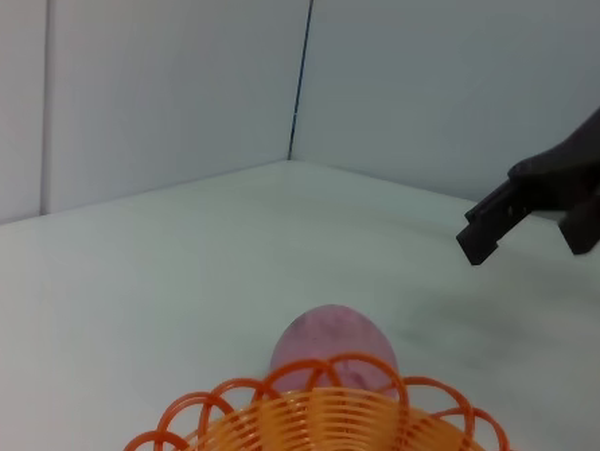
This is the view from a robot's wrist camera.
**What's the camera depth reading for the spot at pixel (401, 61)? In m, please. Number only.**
0.902

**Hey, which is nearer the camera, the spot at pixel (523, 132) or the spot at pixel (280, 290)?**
spot at pixel (280, 290)

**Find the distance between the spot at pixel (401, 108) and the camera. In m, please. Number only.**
0.913

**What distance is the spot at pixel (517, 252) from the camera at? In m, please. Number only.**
0.727

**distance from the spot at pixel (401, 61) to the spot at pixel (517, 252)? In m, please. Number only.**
0.279

